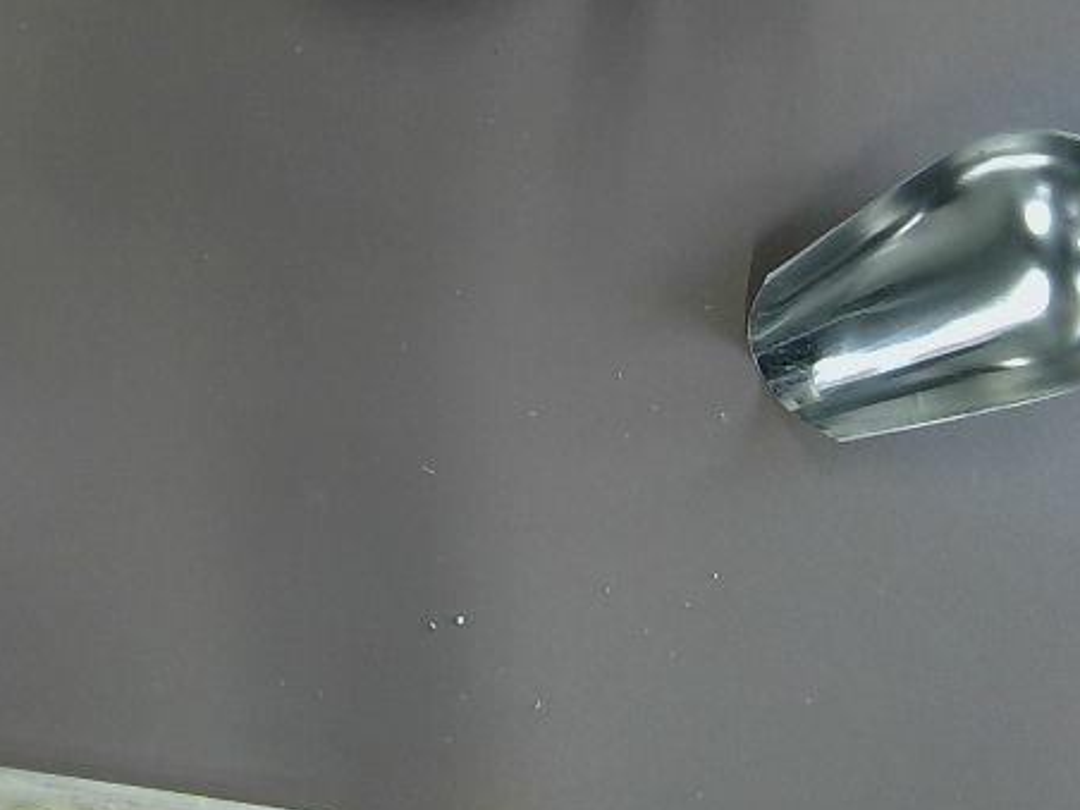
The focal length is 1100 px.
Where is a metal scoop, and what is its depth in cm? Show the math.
Pixel: (968, 285)
Edge pixels: (989, 137), (1053, 394)
Apparent size = sqrt((1053 - 989)^2 + (394 - 137)^2) = 265 px
Real size ≈ 9.8 cm
Depth = focal length * real size / apparent size = 1100 * 9.8 / 265 = 40.7 cm
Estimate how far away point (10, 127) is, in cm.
44.0
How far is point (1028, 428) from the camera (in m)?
0.43
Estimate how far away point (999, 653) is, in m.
0.43
